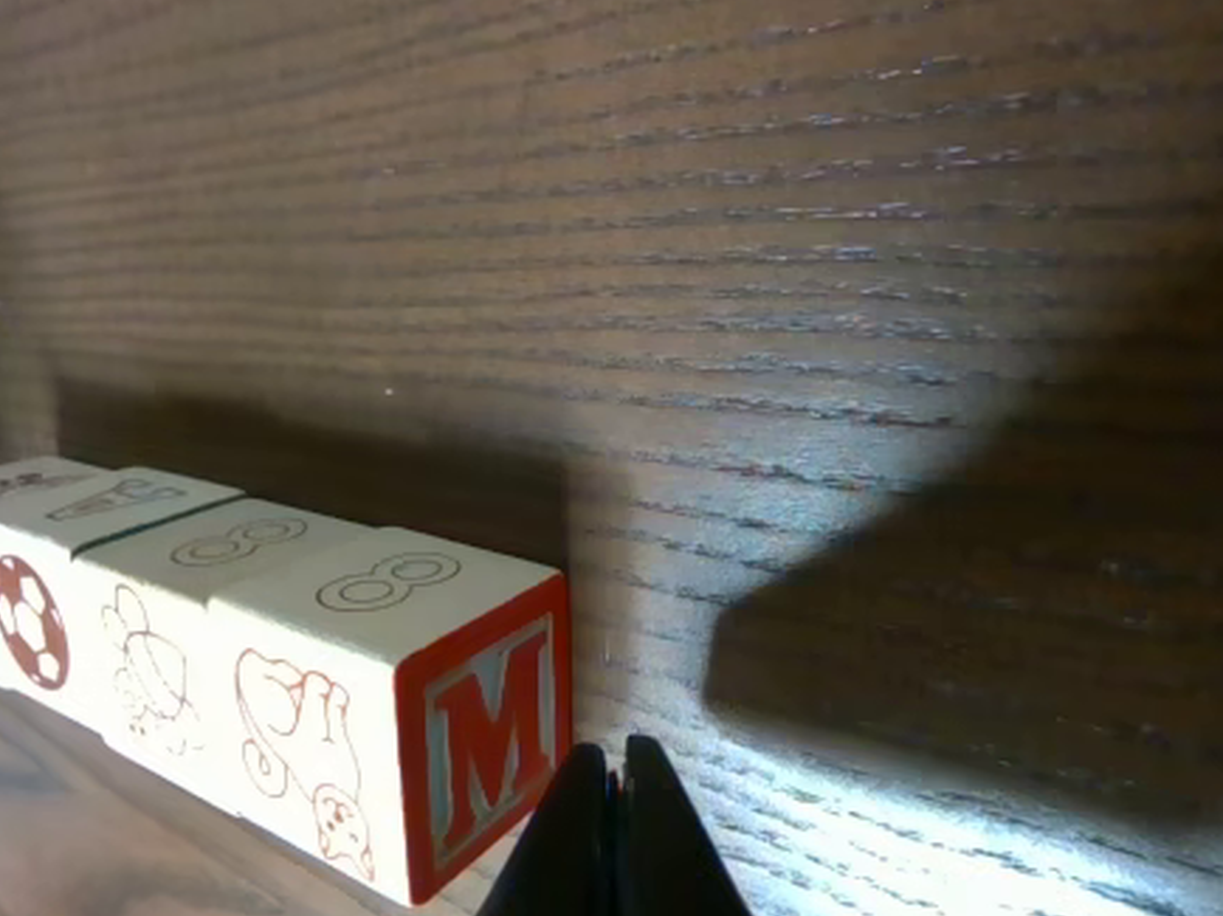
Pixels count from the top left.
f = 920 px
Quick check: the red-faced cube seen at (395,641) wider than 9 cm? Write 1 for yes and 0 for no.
0
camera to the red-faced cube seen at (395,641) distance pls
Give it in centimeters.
9.3 cm
